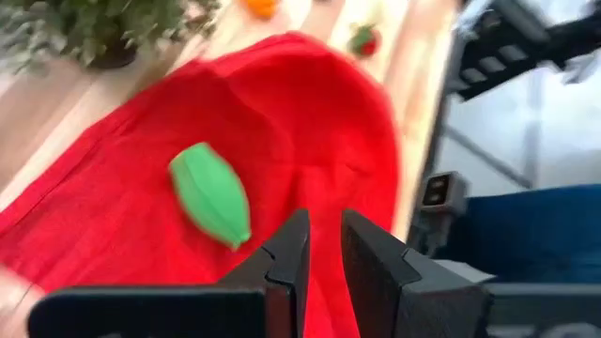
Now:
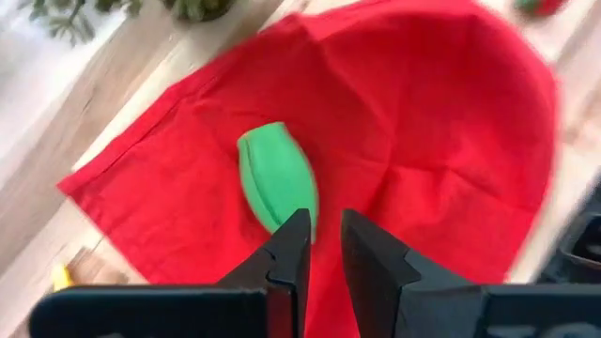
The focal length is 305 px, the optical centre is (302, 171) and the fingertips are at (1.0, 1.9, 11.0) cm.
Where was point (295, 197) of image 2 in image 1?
[233, 201]
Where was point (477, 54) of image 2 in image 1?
[337, 81]
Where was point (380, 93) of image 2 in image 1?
[278, 113]
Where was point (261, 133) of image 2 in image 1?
[192, 153]
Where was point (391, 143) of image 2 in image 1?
[292, 149]
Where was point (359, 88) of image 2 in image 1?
[262, 111]
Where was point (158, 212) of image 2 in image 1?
[92, 248]
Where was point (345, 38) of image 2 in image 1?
[243, 74]
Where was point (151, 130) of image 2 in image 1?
[73, 170]
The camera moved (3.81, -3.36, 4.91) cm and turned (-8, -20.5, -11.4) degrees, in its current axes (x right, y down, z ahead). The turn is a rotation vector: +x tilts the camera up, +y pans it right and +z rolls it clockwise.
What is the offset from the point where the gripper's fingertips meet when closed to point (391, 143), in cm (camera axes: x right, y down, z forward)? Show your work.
Same point in image 1: (292, 149)
Lens distortion: small
With the camera's turn undone = (292, 149) rotated by (8, 20.5, 11.4) degrees = (415, 113)
Parallax in y = 113 - 143 = -30 px
Pixels from centre = 113 - 171 = -58 px
Depth = (focal length · move down - pixels from centre · move ahead) / parallax = (305 · (-3.36) - (-58) · 4.91) / (-30) = (-1024.8 - (-284.78)) / (-30) = -740.02 / (-30) = 24.7 cm
Right of the camera = (x - centre x) · depth / focal length = (391 - 302) · 24.7 / 305 = 7.2 cm
Down from the camera = (y - centre y) · depth / focal length = (143 - 171) · 24.7 / 305 = -2.3 cm
Offset = (right, down, depth) - fingertips = (7.2, -2.3, 24.7) - (1.0, 1.9, 11.0) = (6.2, -4.2, 13.7) cm
Would the fingertips close on that exact spot? no
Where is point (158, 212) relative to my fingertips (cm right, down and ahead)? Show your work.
Same point in image 1: (92, 248)
Lens distortion: small
With the camera's turn undone = (92, 248) rotated by (8, 20.5, 11.4) degrees = (222, 170)
Parallax in x = 222 - 158 = 64 px
Pixels from centre = 222 - 302 = -80 px
Depth = (focal length · move right - pixels from centre · move ahead) / parallax = (305 · 3.81 - (-80) · 4.91) / 64 = (1162.05 - (-392.8)) / 64 = 1554.85 / 64 = 24.3 cm
Right of the camera = (x - centre x) · depth / focal length = (158 - 302) · 24.3 / 305 = -11.5 cm
Down from the camera = (y - centre y) · depth / focal length = (212 - 171) · 24.3 / 305 = 3.3 cm
Offset = (right, down, depth) - fingertips = (-11.5, 3.3, 24.3) - (1.0, 1.9, 11.0) = (-12.5, 1.4, 13.3) cm
Would the fingertips close on that exact spot? no
